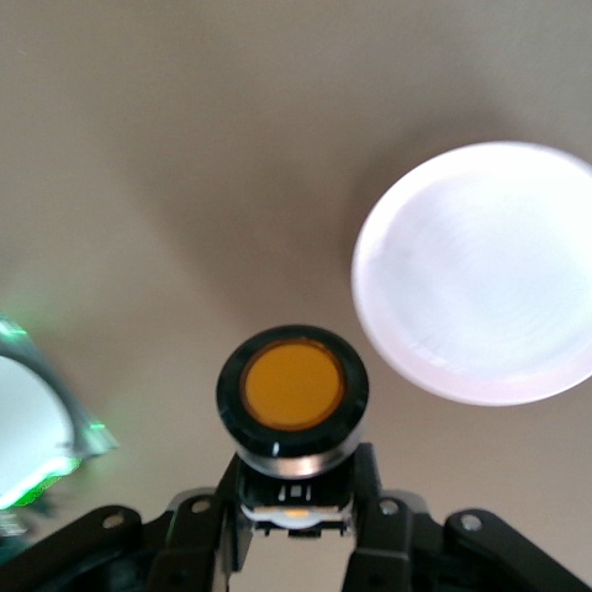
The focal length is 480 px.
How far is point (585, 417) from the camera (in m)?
0.353
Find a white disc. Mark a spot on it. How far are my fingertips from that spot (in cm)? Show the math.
Where the fingertips would meet: at (309, 471), depth ≈ 16.4 cm
White disc: at (501, 265), depth ≈ 32.4 cm
Forward = object depth - fingertip depth = 32.4 - 16.4 = 16.0 cm
Right of the fingertips ≈ 12.0 cm
Down from the fingertips ≈ -8.2 cm
Straight-line distance = sqrt(forward^2 + right^2 + down^2) = sqrt(16.0^2 + 12.0^2 + (-8.2)^2) = 21.6 cm
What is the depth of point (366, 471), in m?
0.137
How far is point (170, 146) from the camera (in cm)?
36.3
